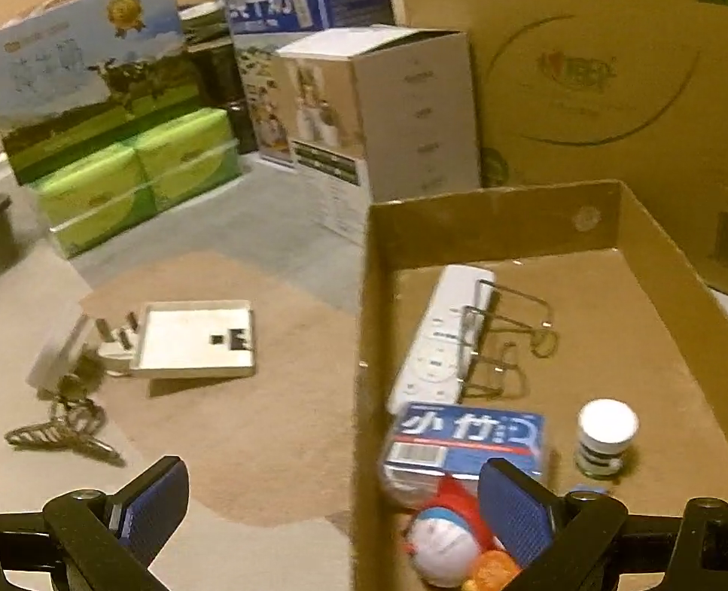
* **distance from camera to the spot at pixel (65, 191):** 576 millimeters.
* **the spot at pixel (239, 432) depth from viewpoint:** 345 millimeters.
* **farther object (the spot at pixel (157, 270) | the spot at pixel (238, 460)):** The spot at pixel (157, 270).
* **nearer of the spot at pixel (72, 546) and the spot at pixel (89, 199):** The spot at pixel (72, 546).
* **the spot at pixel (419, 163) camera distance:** 484 millimeters.
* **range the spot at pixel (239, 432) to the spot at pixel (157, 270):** 263 millimeters.
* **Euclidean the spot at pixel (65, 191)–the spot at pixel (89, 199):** 31 millimeters.
